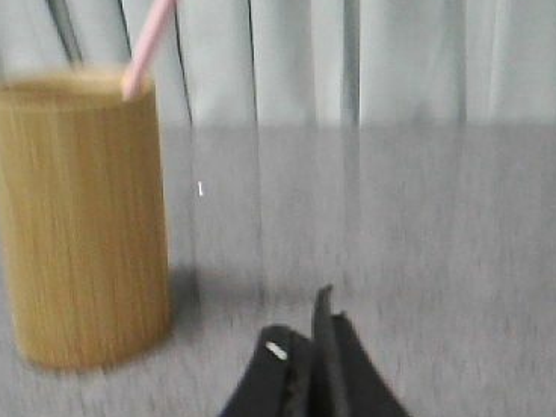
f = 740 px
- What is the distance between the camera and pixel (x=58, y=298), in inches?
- 14.0 in.
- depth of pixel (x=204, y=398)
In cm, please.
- 34.5 cm.
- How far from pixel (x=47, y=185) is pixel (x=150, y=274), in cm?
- 7.0 cm.
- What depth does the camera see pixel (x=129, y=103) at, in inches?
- 13.4 in.
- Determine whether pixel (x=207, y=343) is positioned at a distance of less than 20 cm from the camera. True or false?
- False.
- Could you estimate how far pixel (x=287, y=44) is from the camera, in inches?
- 29.9 in.
